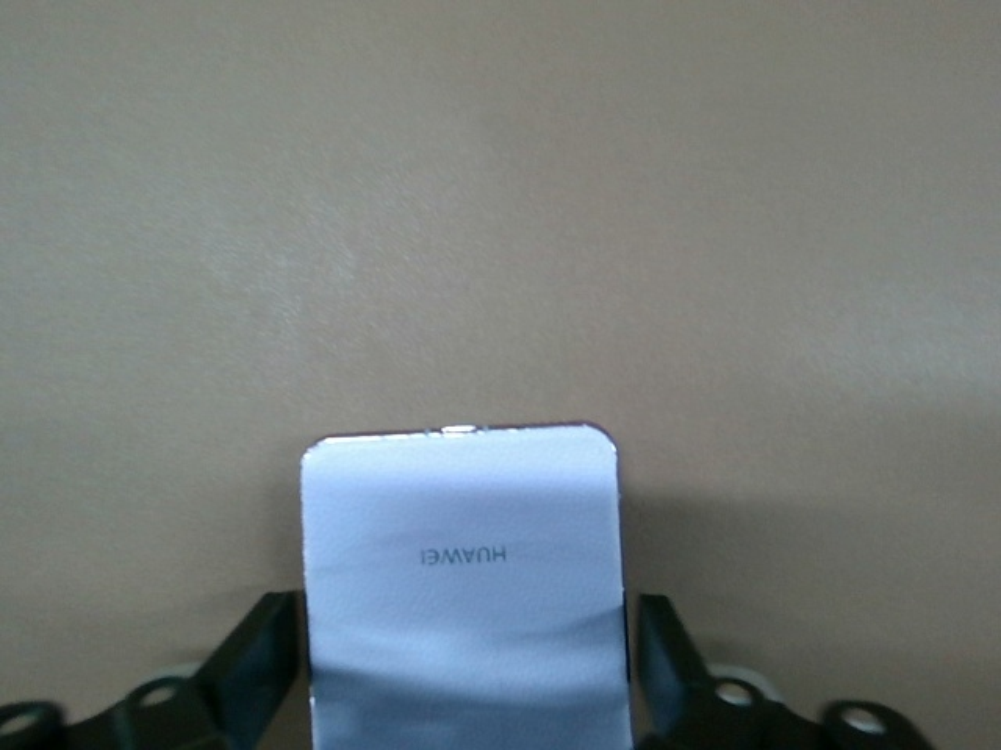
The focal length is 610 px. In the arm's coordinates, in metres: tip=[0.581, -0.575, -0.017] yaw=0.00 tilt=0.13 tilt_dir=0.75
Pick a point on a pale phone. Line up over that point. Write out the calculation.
Pale phone: at (463, 586)
Going straight down, the gripper lands at: (467, 610)
Offset right in the image ~ -0.002 m
Offset up in the image ~ 0.018 m
Image right, in the arm's axes = (cos(yaw), sin(yaw)) = (cos(0.00), sin(0.00)) = (1.000, 0.000)
Image up, in the arm's axes = (-sin(yaw), cos(yaw)) = (0.000, 1.000)
Move = offset right * image right + offset up * image up = -0.002 * (1.000, 0.000) + 0.018 * (0.000, 1.000) = (-0.002, 0.018) m
Target = tip + move = (0.581, -0.575) + (-0.002, 0.018) = (0.579, -0.557) m
Length of the move = sqrt((-0.002)**2 + 0.018**2) = 0.018 m
Lined up before the move (within 0.02 m)? 0.018 < 0.02, so yes
